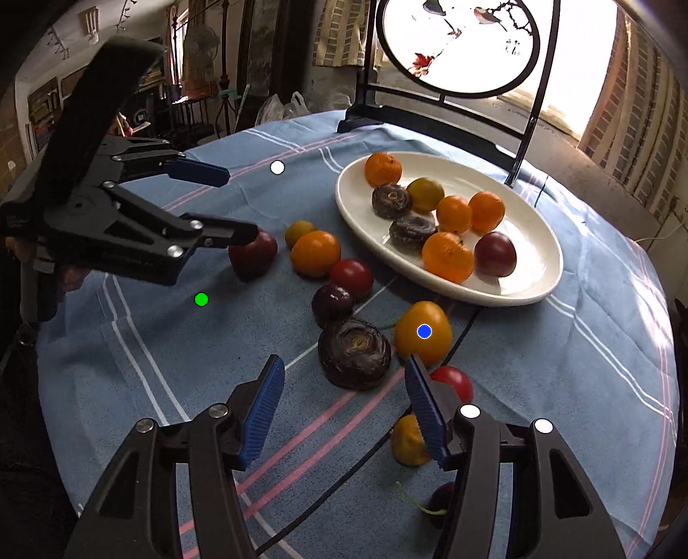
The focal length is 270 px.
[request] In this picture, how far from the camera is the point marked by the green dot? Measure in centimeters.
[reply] 18.1
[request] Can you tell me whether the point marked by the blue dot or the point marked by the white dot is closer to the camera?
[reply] point marked by the blue dot
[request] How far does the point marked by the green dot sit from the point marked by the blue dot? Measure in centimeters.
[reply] 15.9
